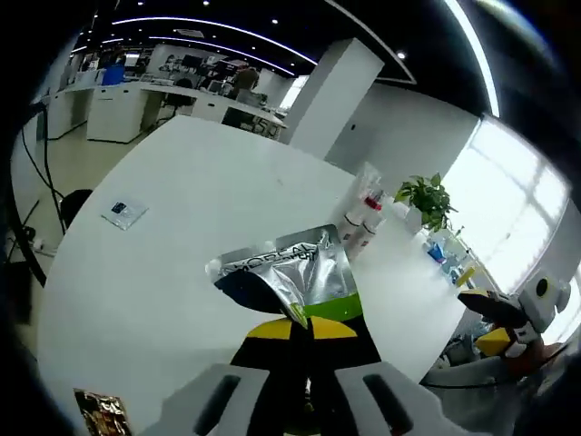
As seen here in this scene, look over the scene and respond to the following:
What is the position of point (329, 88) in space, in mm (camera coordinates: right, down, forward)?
(426, -1950, 2109)

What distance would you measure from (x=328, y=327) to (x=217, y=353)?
0.443 ft

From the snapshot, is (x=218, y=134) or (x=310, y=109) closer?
(x=218, y=134)

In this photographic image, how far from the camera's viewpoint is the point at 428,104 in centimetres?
199.9

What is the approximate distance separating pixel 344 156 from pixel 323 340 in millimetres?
3644

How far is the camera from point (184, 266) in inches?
8.15

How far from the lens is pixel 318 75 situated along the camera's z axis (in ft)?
7.052

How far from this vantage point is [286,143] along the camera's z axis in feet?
8.540

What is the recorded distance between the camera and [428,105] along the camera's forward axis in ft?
6.583

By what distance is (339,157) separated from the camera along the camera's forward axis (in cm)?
342.8

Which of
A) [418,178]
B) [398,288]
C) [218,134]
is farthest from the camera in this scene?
[418,178]

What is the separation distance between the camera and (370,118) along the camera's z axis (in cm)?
288.3

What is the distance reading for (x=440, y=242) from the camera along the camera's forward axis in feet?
2.932

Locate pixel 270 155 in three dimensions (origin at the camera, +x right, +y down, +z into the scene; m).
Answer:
(-0.118, -0.299, 0.733)

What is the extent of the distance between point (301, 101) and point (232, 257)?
299.7 centimetres

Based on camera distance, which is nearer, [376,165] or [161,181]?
[161,181]

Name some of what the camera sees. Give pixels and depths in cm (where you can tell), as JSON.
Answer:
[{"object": "small flat packet", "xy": [123, 212]}, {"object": "white desk", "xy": [200, 200], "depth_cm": 31.7}, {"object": "silver foil sachet", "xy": [290, 275], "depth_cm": 11.8}]

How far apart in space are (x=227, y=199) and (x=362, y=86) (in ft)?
9.668
